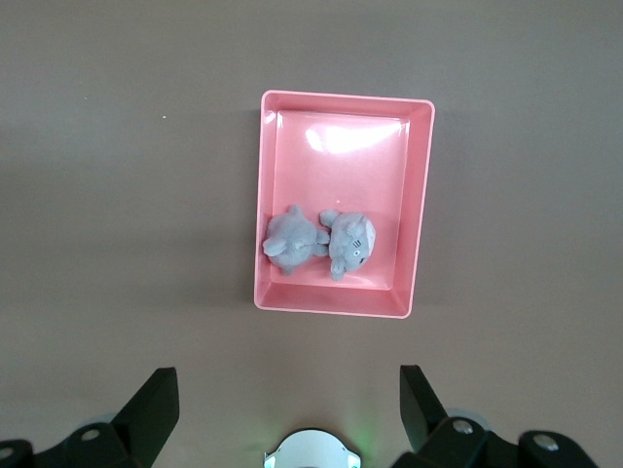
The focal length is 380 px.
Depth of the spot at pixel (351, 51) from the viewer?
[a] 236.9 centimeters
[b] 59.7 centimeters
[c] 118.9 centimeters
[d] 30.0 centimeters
[b] 59.7 centimeters
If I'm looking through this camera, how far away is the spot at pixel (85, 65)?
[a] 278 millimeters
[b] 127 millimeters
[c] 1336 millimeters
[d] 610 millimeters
[d] 610 millimeters
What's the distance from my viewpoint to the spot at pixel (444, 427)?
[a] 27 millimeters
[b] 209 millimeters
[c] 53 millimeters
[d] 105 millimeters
[d] 105 millimeters
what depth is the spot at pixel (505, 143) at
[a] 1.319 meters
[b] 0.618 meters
[b] 0.618 meters
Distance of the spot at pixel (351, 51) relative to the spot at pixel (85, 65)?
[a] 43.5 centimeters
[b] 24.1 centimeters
[a] 43.5 centimeters
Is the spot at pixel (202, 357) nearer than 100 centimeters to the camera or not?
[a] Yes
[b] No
[a] Yes
